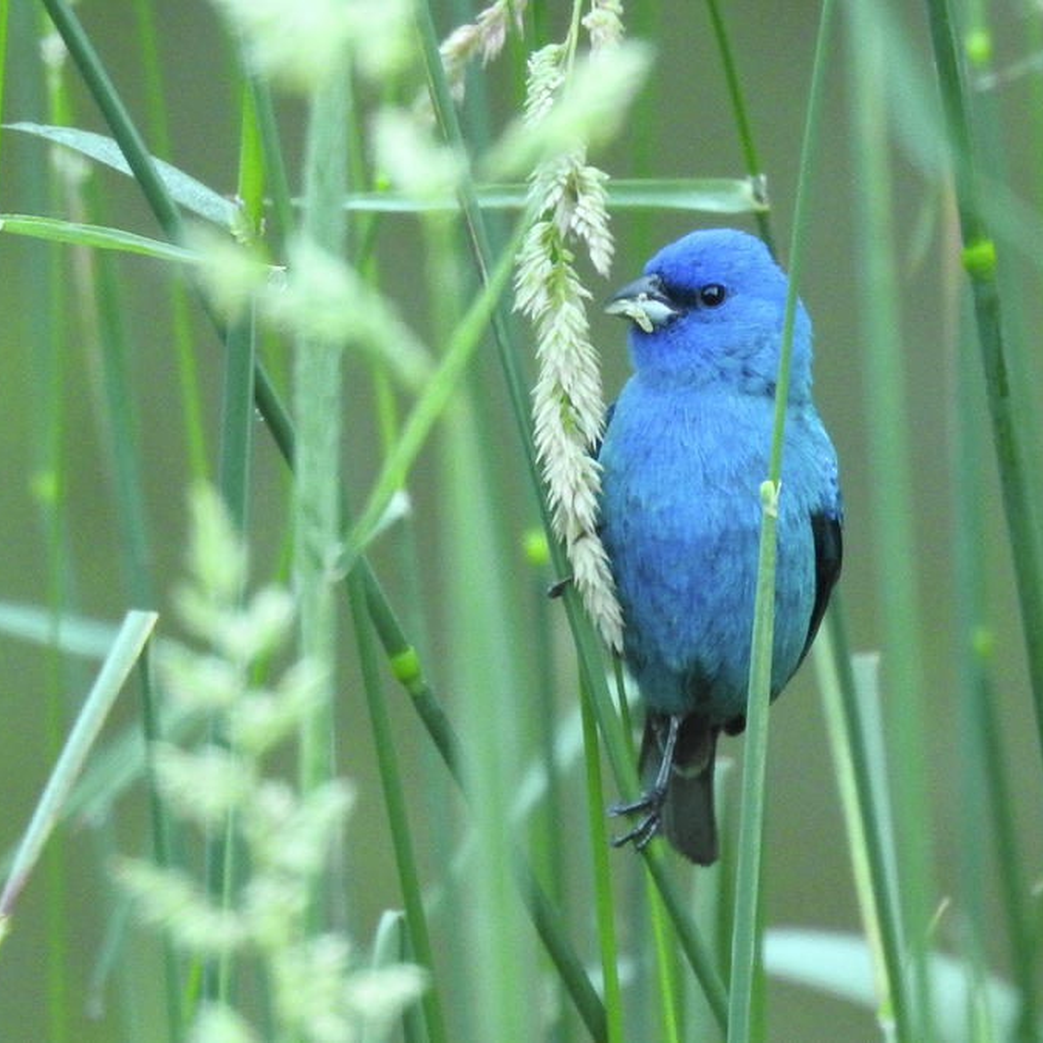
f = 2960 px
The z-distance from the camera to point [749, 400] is 71.6 cm.
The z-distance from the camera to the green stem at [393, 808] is 52.5 cm.
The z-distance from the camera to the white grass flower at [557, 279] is 52.2 cm.
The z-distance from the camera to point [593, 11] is 51.6 cm.
